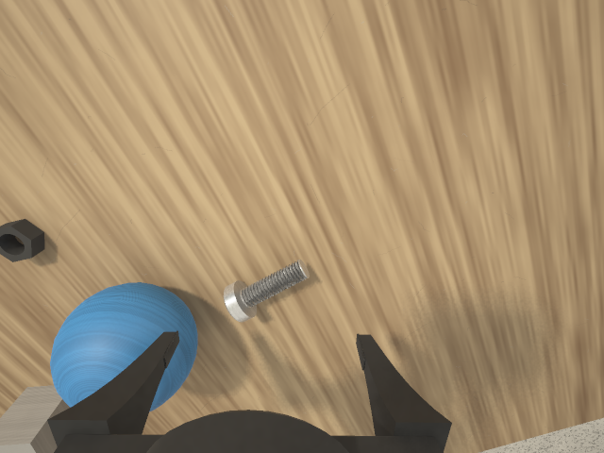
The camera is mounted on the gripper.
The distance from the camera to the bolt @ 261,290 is 178 mm.
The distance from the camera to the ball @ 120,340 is 141 mm.
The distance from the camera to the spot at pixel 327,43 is 144 mm.
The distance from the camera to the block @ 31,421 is 200 mm.
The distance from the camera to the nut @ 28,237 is 168 mm.
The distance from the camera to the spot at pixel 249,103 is 154 mm.
